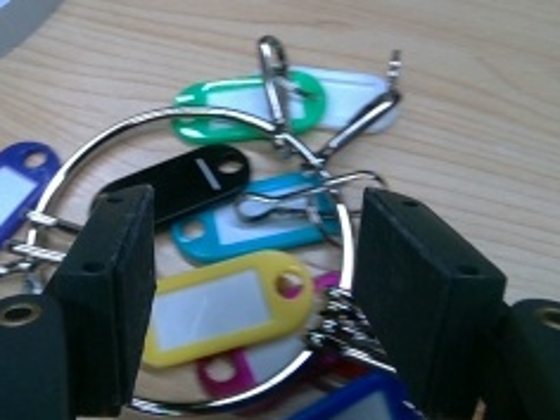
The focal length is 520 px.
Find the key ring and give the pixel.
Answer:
(65, 174)

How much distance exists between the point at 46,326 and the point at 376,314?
2.25 inches

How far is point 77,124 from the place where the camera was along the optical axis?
0.156m

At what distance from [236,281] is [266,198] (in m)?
0.025

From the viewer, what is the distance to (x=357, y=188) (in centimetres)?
15.3

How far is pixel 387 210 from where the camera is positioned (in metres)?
0.094

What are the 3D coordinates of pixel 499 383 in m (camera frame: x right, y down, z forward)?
(0.029, 0.023, 0.073)

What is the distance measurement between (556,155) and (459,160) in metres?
0.029

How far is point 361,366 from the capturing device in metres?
0.118

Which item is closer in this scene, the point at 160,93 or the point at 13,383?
the point at 13,383

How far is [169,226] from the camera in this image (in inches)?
5.49

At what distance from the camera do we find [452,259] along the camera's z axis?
0.257 ft

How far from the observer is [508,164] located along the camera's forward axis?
0.162 metres

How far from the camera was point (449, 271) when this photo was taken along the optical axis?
7.5 centimetres

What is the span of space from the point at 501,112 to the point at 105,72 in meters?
0.128

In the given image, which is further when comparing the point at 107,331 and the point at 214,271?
the point at 214,271

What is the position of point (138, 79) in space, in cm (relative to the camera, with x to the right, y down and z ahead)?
(-4.7, -4.3, 16.7)
